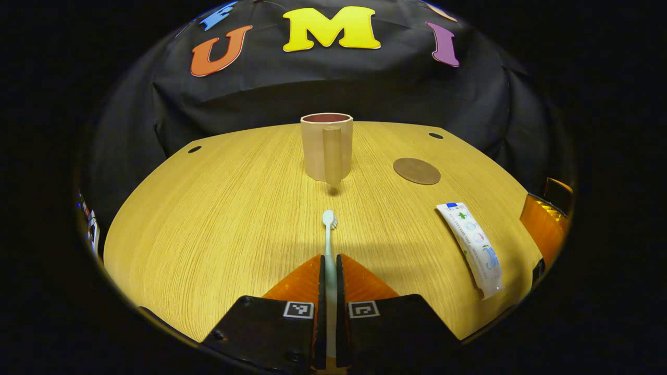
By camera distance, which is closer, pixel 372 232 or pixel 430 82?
pixel 372 232

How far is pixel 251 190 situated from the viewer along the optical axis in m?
0.23

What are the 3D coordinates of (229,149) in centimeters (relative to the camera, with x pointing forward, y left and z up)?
(37.8, 27.8, 13.2)

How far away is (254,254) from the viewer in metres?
0.15

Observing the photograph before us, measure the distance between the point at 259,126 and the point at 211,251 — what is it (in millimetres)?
521

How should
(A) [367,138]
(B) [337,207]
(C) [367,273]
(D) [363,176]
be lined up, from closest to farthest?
(C) [367,273]
(B) [337,207]
(D) [363,176]
(A) [367,138]

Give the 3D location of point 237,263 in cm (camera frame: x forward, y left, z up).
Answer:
(14.0, 9.8, -8.4)

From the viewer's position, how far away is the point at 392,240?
0.542ft

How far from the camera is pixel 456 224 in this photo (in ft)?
0.52

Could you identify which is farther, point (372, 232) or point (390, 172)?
point (390, 172)

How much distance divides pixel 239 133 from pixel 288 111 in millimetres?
193

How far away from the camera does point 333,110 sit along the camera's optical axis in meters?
0.49

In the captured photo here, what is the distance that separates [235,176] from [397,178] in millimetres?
280

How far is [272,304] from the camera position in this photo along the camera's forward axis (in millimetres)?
63

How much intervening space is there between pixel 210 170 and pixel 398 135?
49.1 cm

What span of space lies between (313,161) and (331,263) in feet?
0.52

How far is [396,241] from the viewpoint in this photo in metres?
0.16

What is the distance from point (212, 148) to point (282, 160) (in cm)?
30.1

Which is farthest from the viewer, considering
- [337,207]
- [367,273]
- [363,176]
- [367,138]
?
[367,138]

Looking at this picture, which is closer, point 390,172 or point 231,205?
point 231,205

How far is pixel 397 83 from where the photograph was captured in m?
0.42

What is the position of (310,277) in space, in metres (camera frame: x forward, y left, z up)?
(0.103, 0.015, -0.068)

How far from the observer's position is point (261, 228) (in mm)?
179
